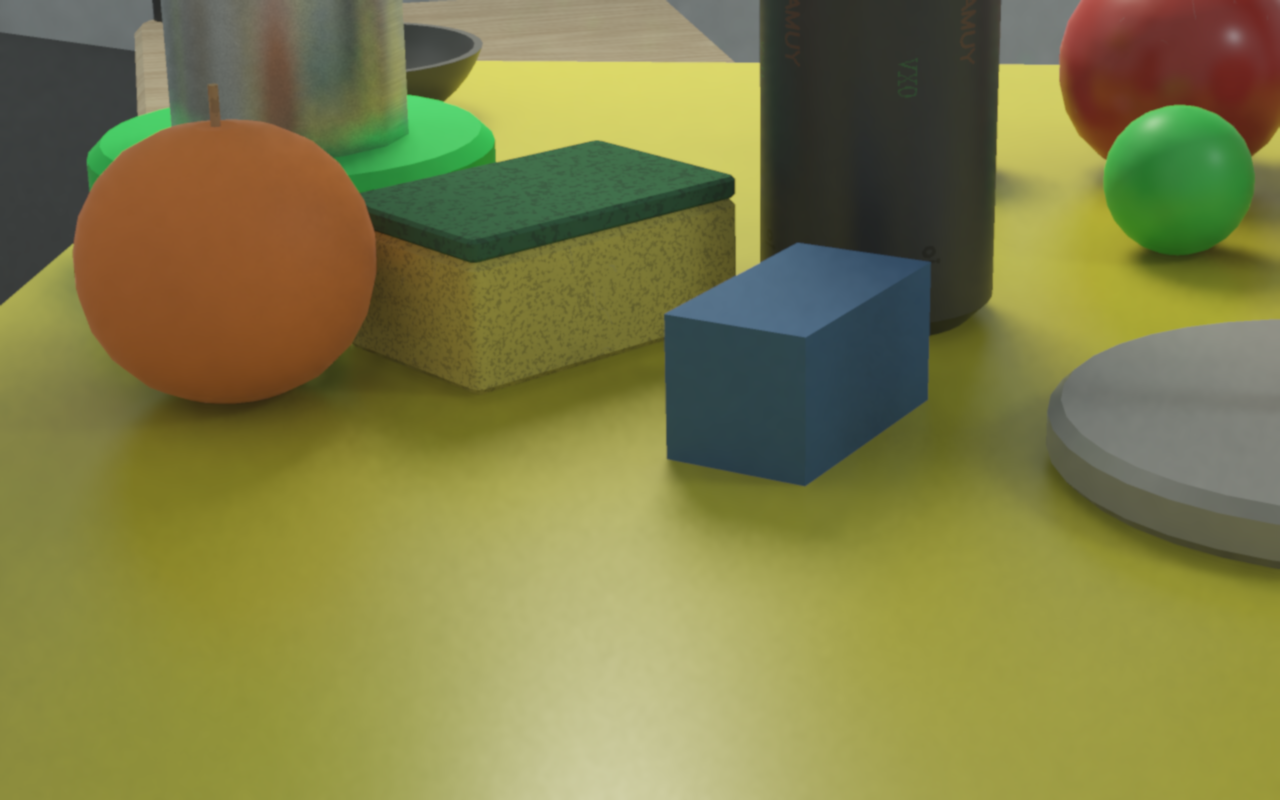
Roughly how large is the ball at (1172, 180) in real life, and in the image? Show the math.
Real size ≈ 4.2 cm
Opposite edges: (1104, 180), (1254, 180)
Size in the image = 1254 - 1104 = 150 px
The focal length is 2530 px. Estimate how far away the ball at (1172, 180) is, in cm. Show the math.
Depth = focal length · real size / size in the image = 2530 · 4.2 / 150 = 70.8 cm
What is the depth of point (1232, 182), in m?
0.711
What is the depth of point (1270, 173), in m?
0.818
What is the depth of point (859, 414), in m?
0.587
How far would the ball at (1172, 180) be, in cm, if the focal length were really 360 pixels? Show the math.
Depth = focal length · real size / size in the image = 360 · 4.2 / 150 = 10.1 cm
